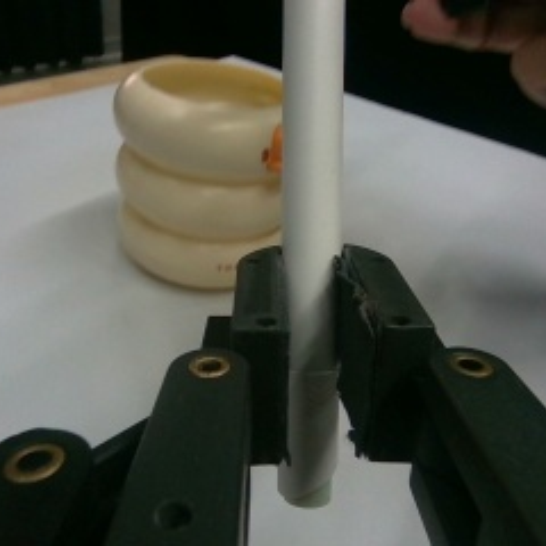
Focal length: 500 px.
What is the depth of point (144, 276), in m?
0.276
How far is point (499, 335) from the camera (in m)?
0.282
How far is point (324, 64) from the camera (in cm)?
8.7
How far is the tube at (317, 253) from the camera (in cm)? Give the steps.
Physical span: about 1.0 cm
Edge pixels: (283, 253), (339, 253)
Span in pixels = 339 - 283 = 56 px
Distance from the camera = focal length * physical span / span in pixels = 500 * 1.0 / 56 = 8.9 cm
